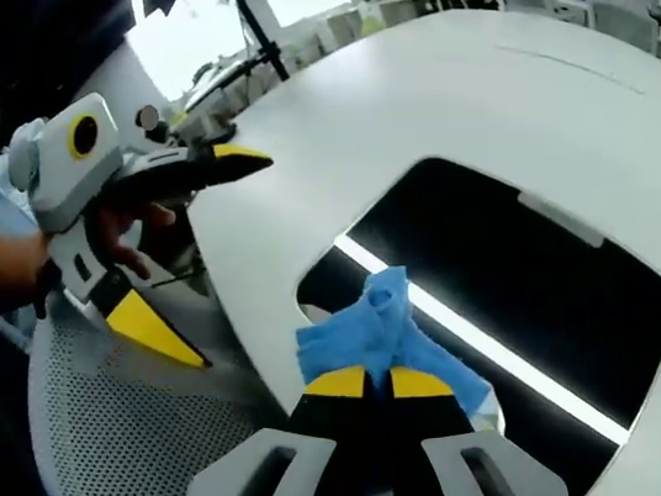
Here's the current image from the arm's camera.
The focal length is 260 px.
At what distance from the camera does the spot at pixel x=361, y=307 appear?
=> 0.120 meters.
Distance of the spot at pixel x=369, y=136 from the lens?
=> 0.259 meters.
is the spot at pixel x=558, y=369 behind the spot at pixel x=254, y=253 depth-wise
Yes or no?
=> No.
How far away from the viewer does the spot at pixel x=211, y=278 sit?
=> 0.247 meters.
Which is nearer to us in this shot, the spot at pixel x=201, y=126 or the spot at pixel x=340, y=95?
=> The spot at pixel x=340, y=95.
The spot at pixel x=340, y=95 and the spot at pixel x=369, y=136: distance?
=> 0.162 meters.
